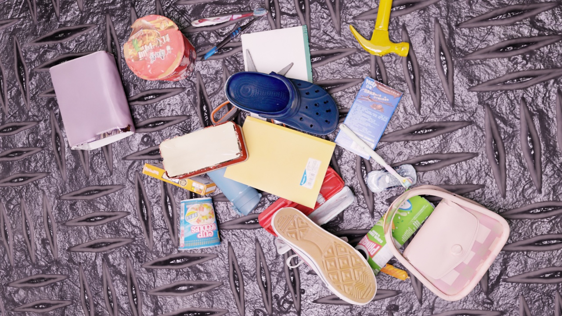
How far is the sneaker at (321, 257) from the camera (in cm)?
78.7
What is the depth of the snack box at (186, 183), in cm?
91.8
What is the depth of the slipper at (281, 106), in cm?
83.4
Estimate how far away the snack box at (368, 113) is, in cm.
85.8
